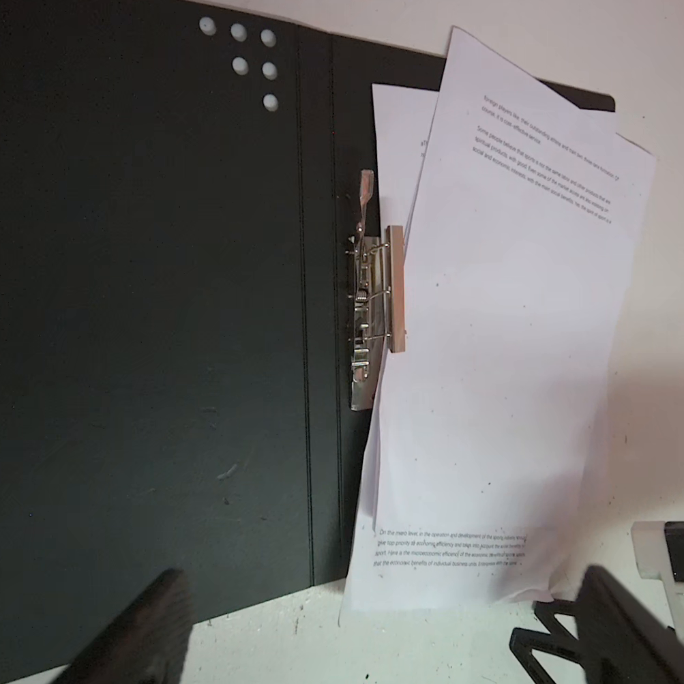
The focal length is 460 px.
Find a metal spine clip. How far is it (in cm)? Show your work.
Pixel: (374, 254)
Edges: (351, 290), (403, 289)
Size in pixels = sqrt((403 - 351)^2 + (290 - 289)^2) = 52 px
Real size: about 3.2 cm
Distance from the camera = focal length * real size / size in pixels = 460 * 3.2 / 52 = 28.3 cm
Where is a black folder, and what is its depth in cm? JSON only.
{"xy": [33, 237], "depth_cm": 20.8}
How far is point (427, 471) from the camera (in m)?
0.318
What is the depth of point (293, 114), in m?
0.251
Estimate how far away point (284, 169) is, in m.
0.252
